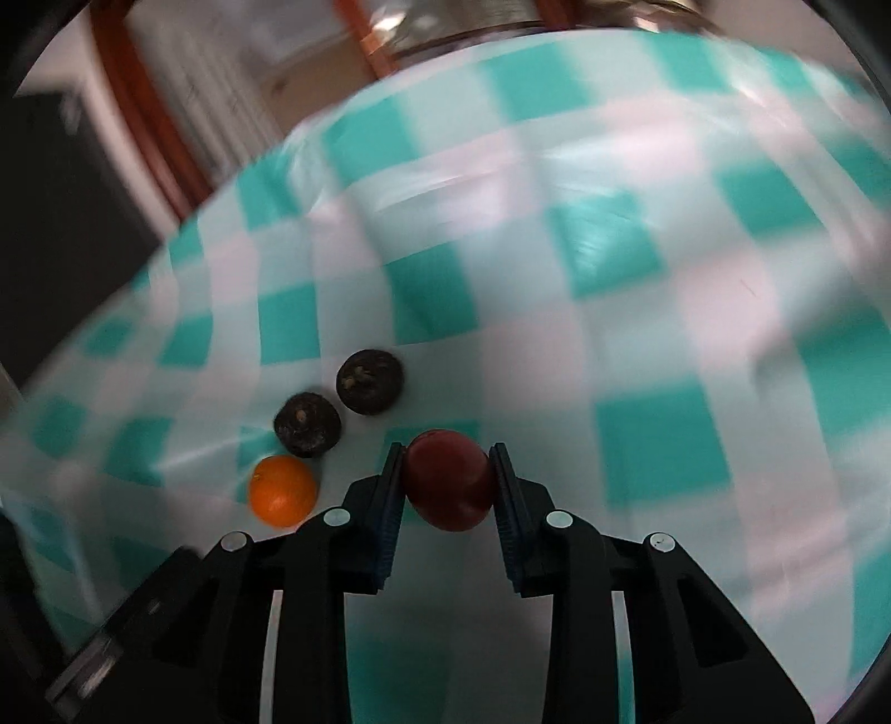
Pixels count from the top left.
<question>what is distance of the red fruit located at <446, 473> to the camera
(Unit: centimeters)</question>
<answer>About 10.5 cm from the camera.</answer>
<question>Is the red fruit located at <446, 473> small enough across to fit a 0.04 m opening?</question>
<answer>Yes</answer>
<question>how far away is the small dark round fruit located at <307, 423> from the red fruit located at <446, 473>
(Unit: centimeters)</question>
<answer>I'd say 12.1 cm.</answer>
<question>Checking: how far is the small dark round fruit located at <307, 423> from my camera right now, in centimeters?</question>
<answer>Roughly 19.3 cm from the viewpoint.</answer>
